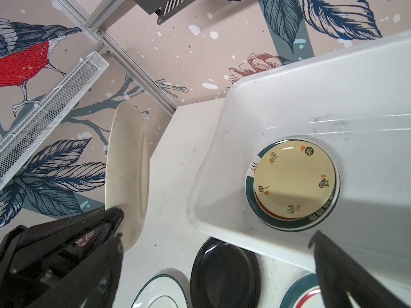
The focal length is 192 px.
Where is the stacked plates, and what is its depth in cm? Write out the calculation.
Position in the image: (295, 183)
Edge pixels: (245, 185), (337, 185)
Apparent size = 337 - 245 = 92 px
Actual size ≈ 17.3 cm
Depth = focal length · actual size / apparent size = 192 · 17.3 / 92 = 36.1 cm
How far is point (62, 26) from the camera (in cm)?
61.8
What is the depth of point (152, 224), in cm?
55.5
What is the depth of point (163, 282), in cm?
42.1
